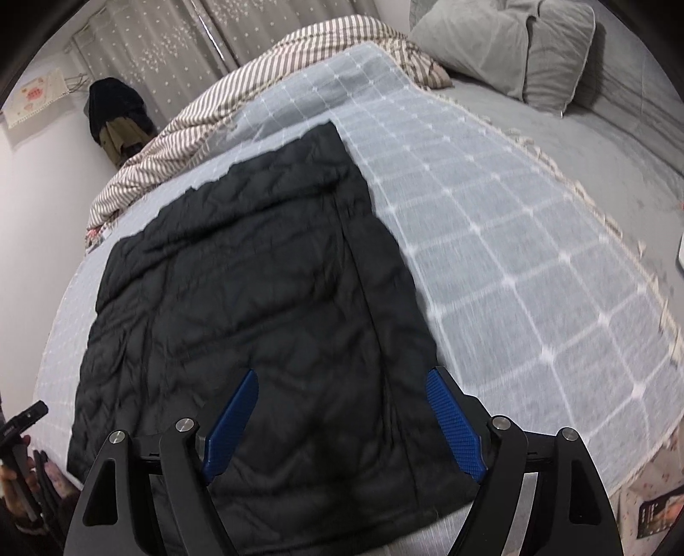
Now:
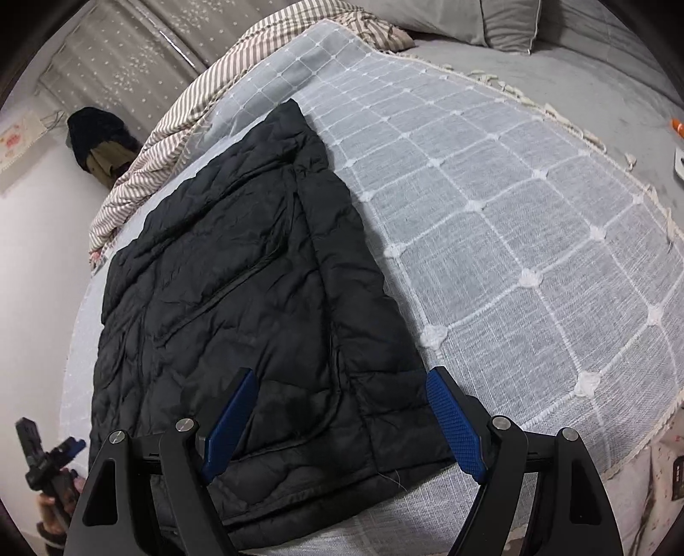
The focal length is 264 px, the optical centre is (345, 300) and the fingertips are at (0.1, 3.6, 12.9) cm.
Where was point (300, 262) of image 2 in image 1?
[353, 314]
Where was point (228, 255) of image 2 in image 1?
[271, 288]
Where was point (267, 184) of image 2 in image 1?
[306, 212]
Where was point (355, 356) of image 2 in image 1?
[407, 412]
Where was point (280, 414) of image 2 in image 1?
[331, 457]
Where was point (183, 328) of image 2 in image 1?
[211, 353]
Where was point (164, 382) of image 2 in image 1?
[181, 403]
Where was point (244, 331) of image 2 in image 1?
[292, 373]
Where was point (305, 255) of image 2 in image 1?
[359, 308]
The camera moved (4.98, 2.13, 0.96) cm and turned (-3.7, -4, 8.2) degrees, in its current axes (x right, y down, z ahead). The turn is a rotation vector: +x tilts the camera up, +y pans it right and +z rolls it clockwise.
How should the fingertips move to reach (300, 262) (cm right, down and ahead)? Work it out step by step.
Match in image 1: (353, 314)
Lens distortion: small
Without the rotation = (353, 314) rotated by (3.7, 4, -8.2) degrees = (372, 294)
Parallax in x = 372 − 300 = 72 px
Pixels from centre = 372 − 345 = 27 px
Depth = (focal length × move right − pixels from centre × move ahead) / parallax = (264 × 4.98 − 27 × 0.96) / 72 = (1314.72 − 25.92) / 72 = 1288.8 / 72 = 17.9 cm
Right of the camera = (x − centre x) × depth / focal length = (300 − 345) × 17.9 / 264 = -3.1 cm
Down from the camera = (y − centre y) × depth / focal length = (262 − 300) × 17.9 / 264 = -2.6 cm
From the fingertips = (right, down, depth) − fingertips = (-3.1, -2.6, 17.9) − (0.1, 3.6, 12.9) = (-3.2, -6.2, 5.0) cm
Would the fingertips close on that exact spot? no
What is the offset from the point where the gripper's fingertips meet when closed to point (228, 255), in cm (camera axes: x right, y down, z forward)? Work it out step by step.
Match in image 1: (271, 288)
Lens distortion: too large to triangulate
Depth by eye ≈ 20.8 cm
Right of the camera ≈ -10.0 cm
Down from the camera ≈ -3.9 cm
From the fingertips = (right, down, depth) − fingertips = (-10.0, -3.9, 20.8) − (0.1, 3.6, 12.9) = (-10.1, -7.5, 7.9) cm
Would the fingertips close on that exact spot? no
